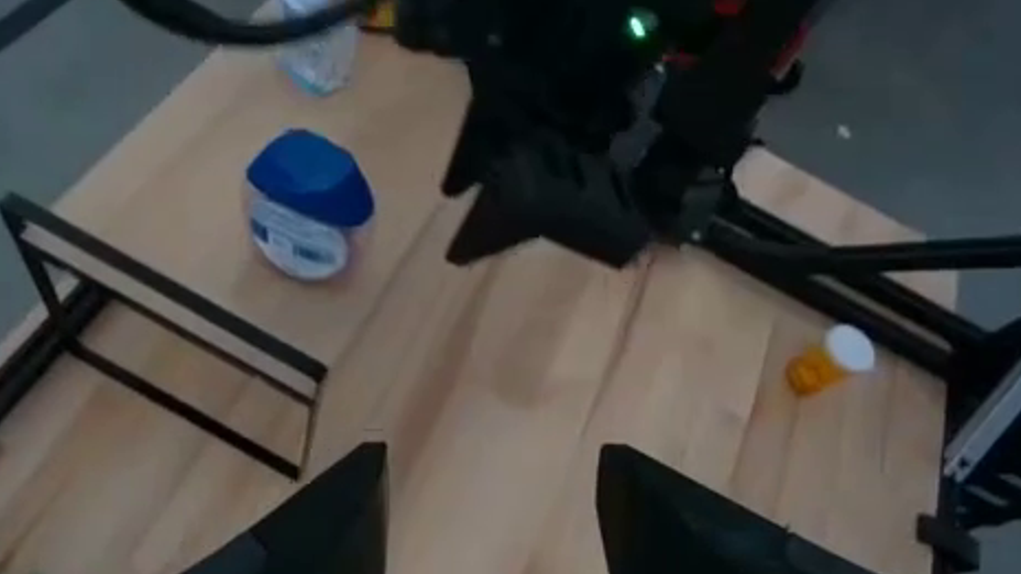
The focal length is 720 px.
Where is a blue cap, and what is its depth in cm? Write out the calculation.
Location: (304, 172)
Endpoints: (262, 151), (372, 206)
Size in the image = √((372 - 262)² + (206 - 151)²) = 123 px
Actual size ≈ 6.4 cm
Distance = focal length · actual size / size in the image = 720 · 6.4 / 123 = 37.5 cm
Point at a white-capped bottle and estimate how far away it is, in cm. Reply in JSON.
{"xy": [317, 58], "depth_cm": 47.9}
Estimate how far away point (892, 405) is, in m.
0.707
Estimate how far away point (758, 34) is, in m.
0.536
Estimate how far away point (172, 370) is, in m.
0.549
